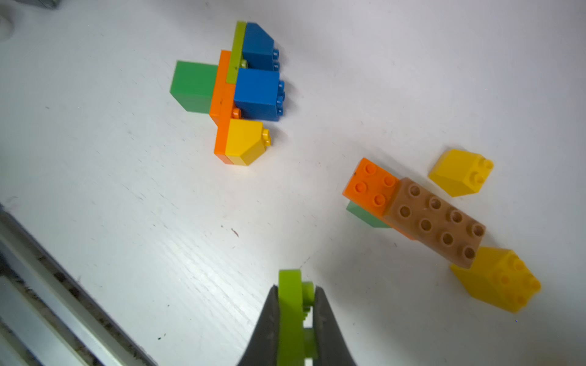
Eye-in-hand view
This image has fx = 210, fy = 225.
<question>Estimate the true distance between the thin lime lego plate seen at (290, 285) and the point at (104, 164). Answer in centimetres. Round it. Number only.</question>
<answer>22</answer>
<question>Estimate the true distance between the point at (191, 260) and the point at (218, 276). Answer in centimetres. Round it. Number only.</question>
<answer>3</answer>
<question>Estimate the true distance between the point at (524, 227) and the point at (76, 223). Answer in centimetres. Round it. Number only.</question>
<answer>43</answer>
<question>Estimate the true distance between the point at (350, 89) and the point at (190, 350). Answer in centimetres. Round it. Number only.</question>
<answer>28</answer>
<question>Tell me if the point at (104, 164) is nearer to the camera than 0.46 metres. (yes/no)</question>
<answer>Yes</answer>
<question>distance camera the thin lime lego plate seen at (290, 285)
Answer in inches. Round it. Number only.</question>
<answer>3</answer>
